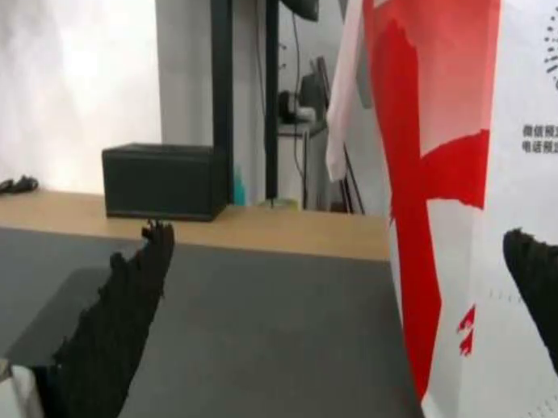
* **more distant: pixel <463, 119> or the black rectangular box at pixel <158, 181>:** the black rectangular box at pixel <158, 181>
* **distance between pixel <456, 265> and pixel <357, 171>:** 2.798 m
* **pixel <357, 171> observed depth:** 2.965 m
